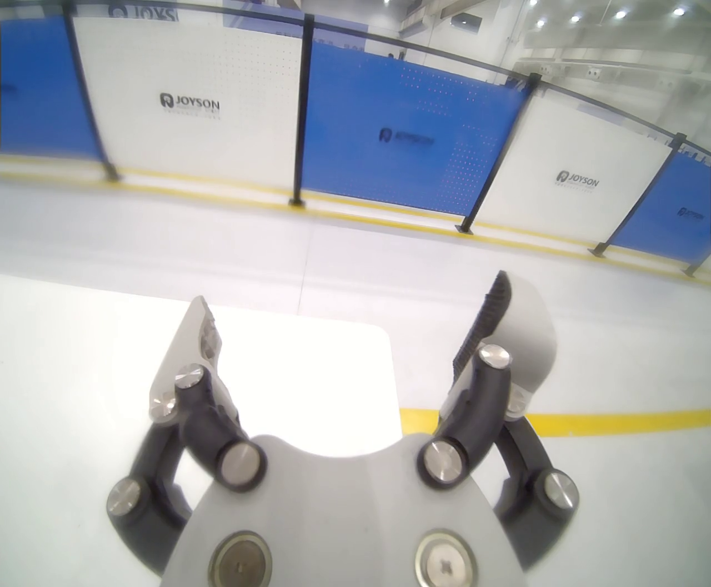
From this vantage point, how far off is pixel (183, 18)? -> Roughly 1.39m
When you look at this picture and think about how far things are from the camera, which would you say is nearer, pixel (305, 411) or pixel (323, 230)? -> Pixel (305, 411)
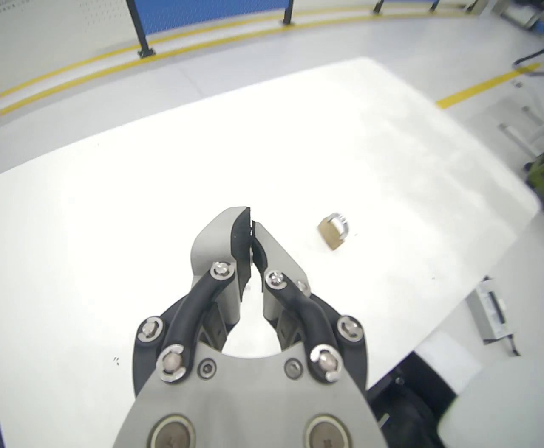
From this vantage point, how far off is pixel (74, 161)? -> Roughly 0.36m
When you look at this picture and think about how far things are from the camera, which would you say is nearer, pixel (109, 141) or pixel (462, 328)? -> Pixel (109, 141)
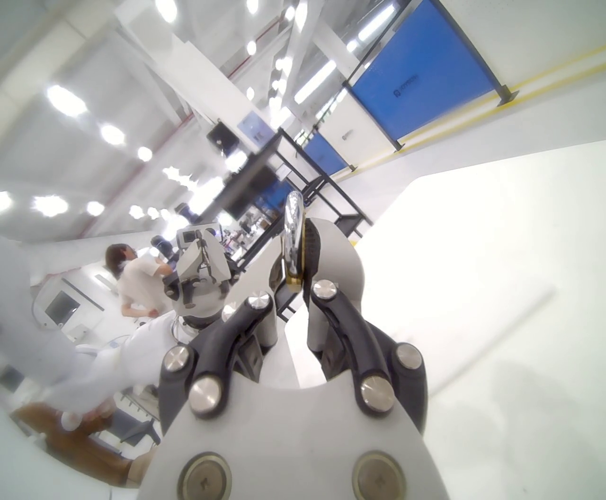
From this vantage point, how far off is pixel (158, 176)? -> Roughly 5.42m
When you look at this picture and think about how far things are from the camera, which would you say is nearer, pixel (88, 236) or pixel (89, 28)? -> Pixel (89, 28)
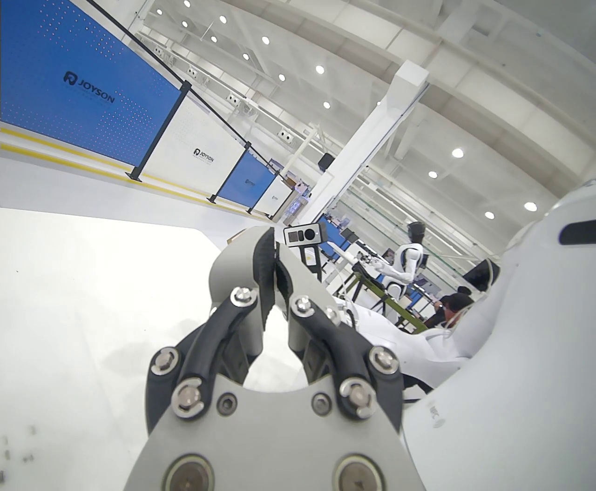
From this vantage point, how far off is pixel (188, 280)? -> Roughly 0.56m
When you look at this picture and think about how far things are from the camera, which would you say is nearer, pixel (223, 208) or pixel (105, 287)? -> Pixel (105, 287)
